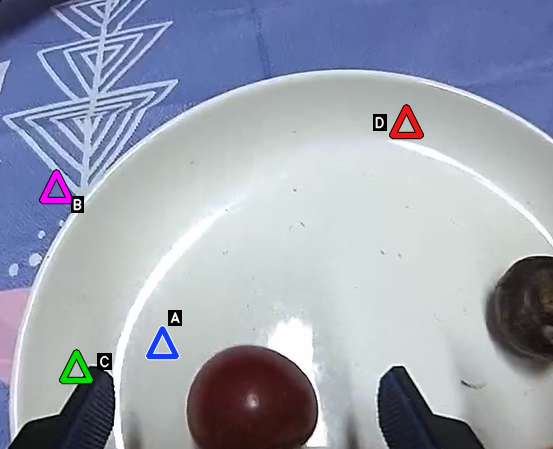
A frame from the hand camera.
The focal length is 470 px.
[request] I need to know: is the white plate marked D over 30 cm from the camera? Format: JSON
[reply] {"result": false}
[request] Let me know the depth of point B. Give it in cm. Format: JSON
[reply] {"result_cm": 21.8}
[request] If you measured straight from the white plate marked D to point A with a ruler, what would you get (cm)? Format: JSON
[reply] {"result_cm": 13.9}
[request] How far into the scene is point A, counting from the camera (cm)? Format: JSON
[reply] {"result_cm": 16.9}
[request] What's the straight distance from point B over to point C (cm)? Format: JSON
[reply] {"result_cm": 10.4}
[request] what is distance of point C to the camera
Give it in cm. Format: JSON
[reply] {"result_cm": 15.2}
